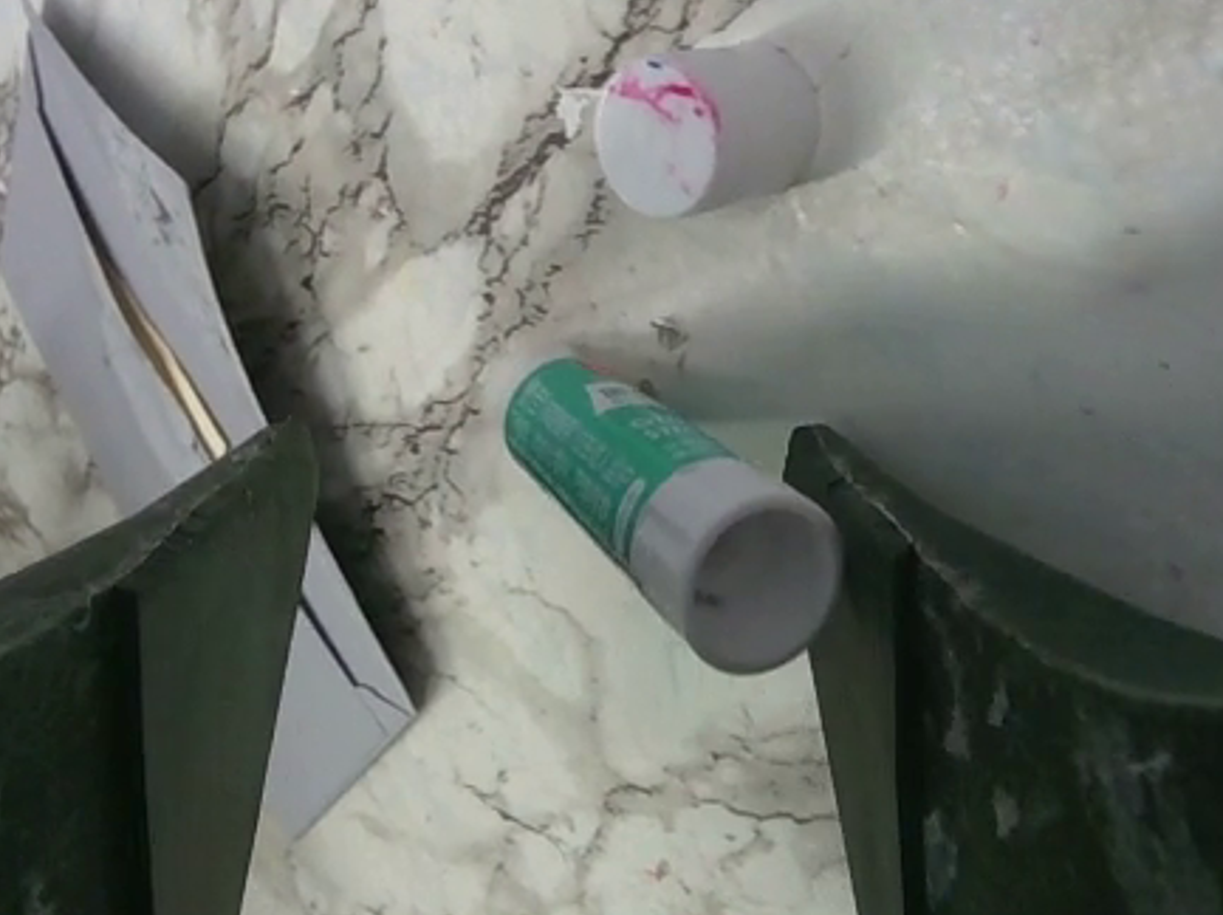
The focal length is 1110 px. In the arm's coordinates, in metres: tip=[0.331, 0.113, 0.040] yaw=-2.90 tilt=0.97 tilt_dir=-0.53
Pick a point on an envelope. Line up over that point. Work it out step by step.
Envelope: at (108, 280)
Going straight down, the gripper lands at: (560, 450)
Offset right in the image ≈ -0.209 m
Offset up in the image ≈ -0.011 m (measured in the arm's xy plane; from this camera angle, the point appears above the landing spot)
Image right, in the arm's axes = (cos(yaw), sin(yaw)) = (cos(-2.90), sin(-2.90)) = (-0.971, -0.239)
Image up, in the arm's axes = (-sin(yaw), cos(yaw)) = (0.239, -0.971)
Move = offset right × image right + offset up × image up = -0.209 × (-0.971, -0.239) + (-0.011) × (0.239, -0.971) = (0.200, 0.061) m
Target = tip + move = (0.331, 0.113) + (0.200, 0.061) = (0.531, 0.174) m
Length of the move = √(0.200² + 0.061²) = 0.209 m
Lined up before the move (within 0.02 m)? 0.209 ≥ 0.02, so no
